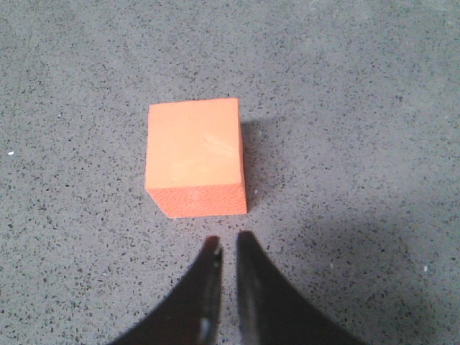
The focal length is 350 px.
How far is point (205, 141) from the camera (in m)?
0.223
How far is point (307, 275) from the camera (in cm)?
23.9
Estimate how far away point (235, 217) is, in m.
0.263
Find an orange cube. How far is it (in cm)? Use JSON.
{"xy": [194, 165], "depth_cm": 21.6}
